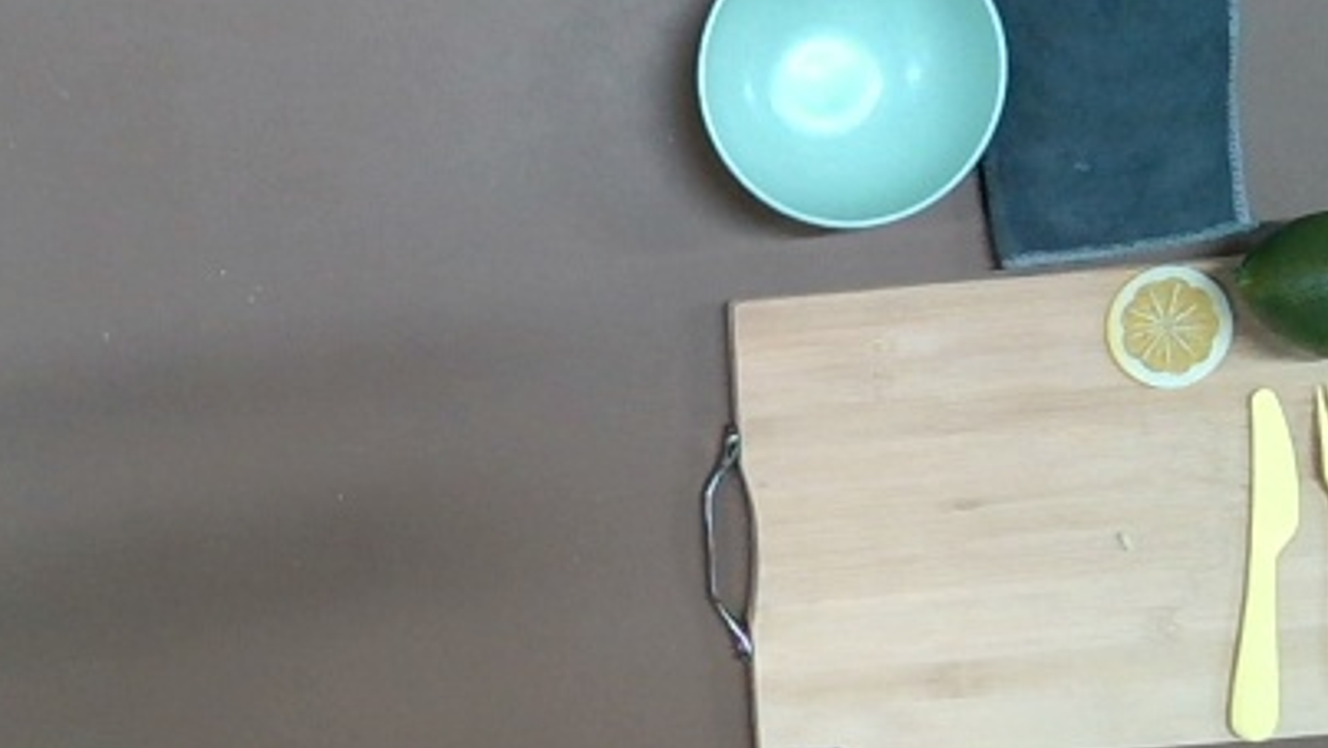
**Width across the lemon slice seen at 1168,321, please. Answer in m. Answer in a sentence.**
The lemon slice seen at 1168,321 measures 0.057 m across.

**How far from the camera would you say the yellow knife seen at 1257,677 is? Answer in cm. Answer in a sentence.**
The yellow knife seen at 1257,677 sits 61.3 cm from the camera.

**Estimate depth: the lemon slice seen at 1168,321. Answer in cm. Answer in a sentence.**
The lemon slice seen at 1168,321 lies at roughly 59.6 cm from the camera.

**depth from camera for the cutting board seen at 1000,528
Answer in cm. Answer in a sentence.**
The cutting board seen at 1000,528 sits 60.9 cm from the camera.

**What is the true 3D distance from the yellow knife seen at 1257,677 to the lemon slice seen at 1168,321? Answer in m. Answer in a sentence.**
A string stretched from the yellow knife seen at 1257,677 to the lemon slice seen at 1168,321 would measure 0.182 m.

